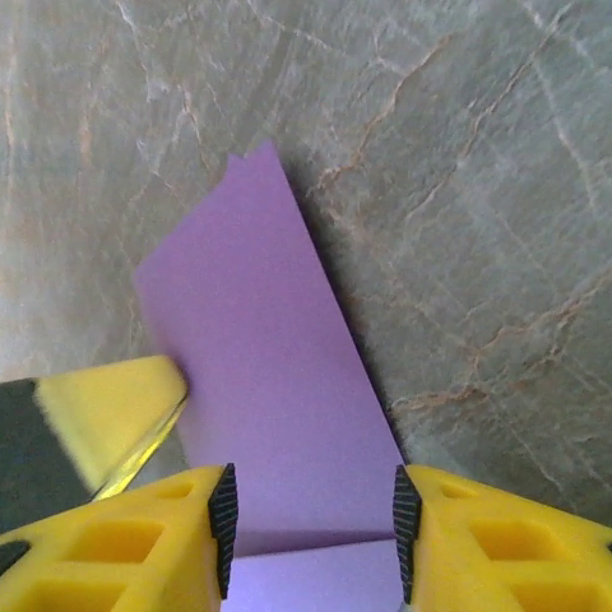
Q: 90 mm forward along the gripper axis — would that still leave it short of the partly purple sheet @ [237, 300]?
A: No
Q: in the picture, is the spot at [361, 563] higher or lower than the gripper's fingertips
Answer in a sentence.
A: The spot at [361, 563] is lower in the picture.
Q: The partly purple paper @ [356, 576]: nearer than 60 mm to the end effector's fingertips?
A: Yes
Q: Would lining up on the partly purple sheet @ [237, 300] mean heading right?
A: No
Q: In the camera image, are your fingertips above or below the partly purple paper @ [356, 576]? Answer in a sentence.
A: The fingertips appear above the partly purple paper @ [356, 576] in the camera image.
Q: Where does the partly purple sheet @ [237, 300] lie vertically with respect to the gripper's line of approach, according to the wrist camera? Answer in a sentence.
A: Relative to where the jaws point in the wrist view, the partly purple sheet @ [237, 300] is 12 mm up.
